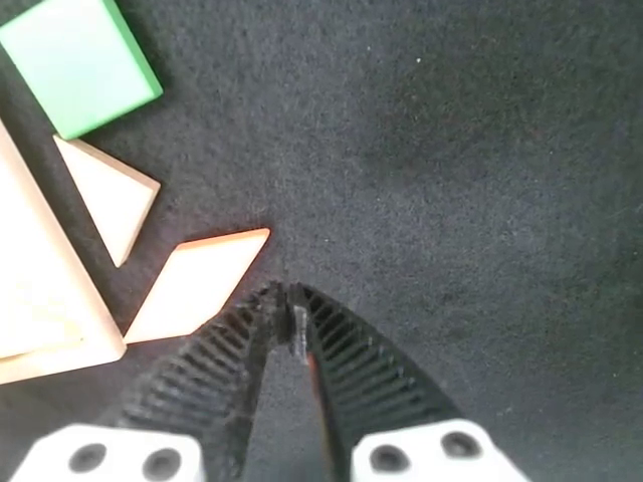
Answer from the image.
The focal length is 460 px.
Operator: How far apart are the point at (x=127, y=198) and the orange parallelogram near (x=196, y=280) in real space, point to point in cm?
Robot: Approx. 4 centimeters
Operator: What distance separates the point at (x=493, y=292) from the camera in cm?
Robot: Approx. 17 centimeters
Operator: Of the point at (x=419, y=53) and the orange parallelogram near (x=196, y=280), which sits deeper in the scene?
Robot: The orange parallelogram near (x=196, y=280)
Operator: Seen from the camera, which is farther off, the point at (x=556, y=332) or the point at (x=388, y=445)?
Robot: The point at (x=556, y=332)
